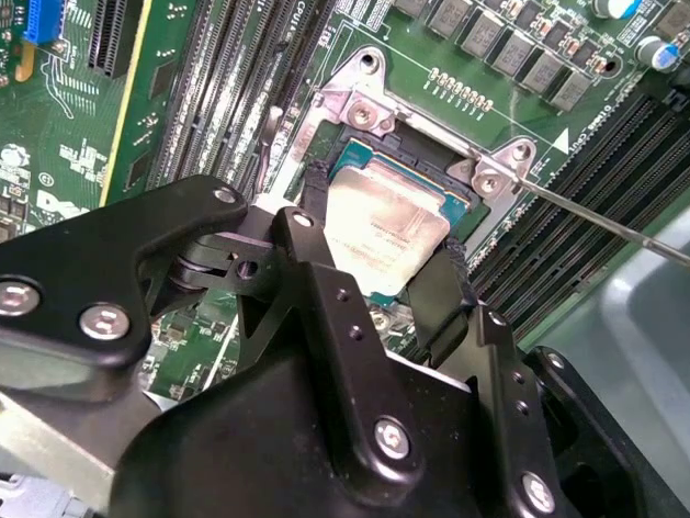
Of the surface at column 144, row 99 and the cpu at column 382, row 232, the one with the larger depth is the cpu at column 382, row 232.
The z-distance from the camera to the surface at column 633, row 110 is 126 mm.
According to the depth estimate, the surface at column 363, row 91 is 128 mm from the camera.
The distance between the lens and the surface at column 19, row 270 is 61 mm.
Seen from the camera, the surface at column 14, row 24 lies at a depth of 111 mm.
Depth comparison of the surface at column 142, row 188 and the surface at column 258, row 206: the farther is the surface at column 142, row 188.
